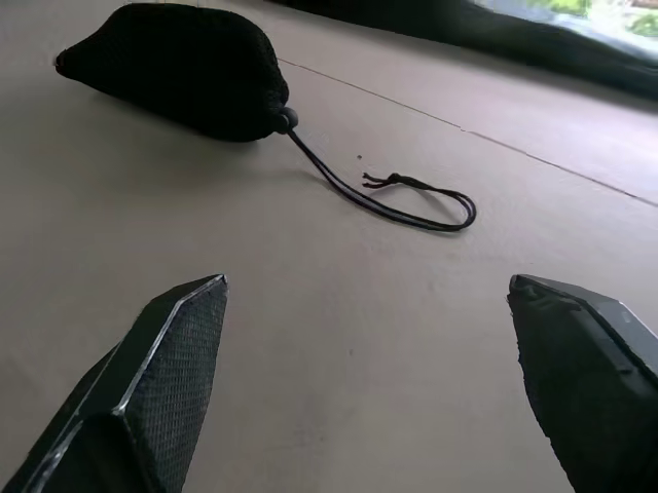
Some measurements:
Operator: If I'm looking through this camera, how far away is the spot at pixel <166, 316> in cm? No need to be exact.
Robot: The estimated depth of the spot at pixel <166, 316> from the camera is 7 cm.
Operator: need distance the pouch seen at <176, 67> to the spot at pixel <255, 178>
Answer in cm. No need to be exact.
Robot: In the real scene, the pouch seen at <176, 67> and the spot at pixel <255, 178> are separated by 9 cm, point to point.
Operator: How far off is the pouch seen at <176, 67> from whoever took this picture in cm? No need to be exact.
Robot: The pouch seen at <176, 67> sits 26 cm from the camera.
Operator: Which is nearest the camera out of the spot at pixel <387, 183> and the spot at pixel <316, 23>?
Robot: Of the spot at pixel <387, 183> and the spot at pixel <316, 23>, the lower depth value goes to the spot at pixel <387, 183>.
